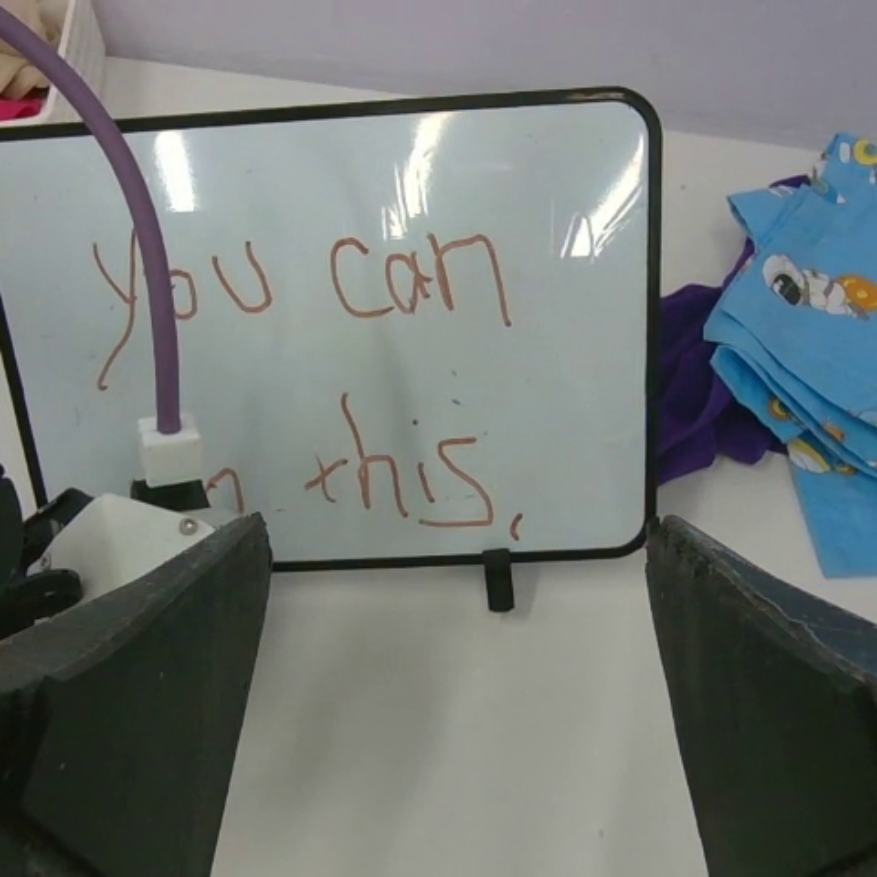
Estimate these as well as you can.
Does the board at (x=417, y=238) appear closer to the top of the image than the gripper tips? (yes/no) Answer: Yes
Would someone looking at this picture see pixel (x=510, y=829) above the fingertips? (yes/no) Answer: No
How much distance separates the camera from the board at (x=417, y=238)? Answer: 0.339m
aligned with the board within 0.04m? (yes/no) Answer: No
